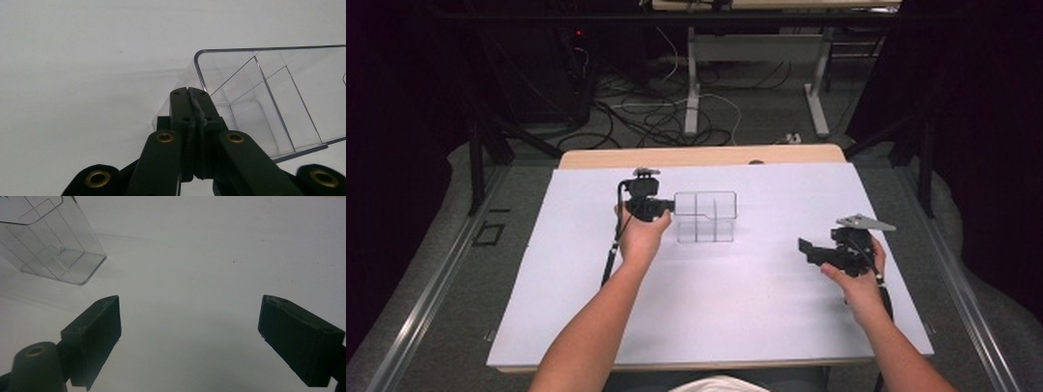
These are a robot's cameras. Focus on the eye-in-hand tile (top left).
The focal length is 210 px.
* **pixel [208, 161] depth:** 8.2 cm
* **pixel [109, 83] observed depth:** 19.3 cm
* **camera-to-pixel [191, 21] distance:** 25.4 cm
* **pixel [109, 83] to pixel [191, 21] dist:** 12.8 cm
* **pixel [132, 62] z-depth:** 20.9 cm
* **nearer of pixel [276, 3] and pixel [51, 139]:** pixel [51, 139]
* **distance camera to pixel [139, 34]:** 22.4 cm
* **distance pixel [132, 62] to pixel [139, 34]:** 3.5 cm
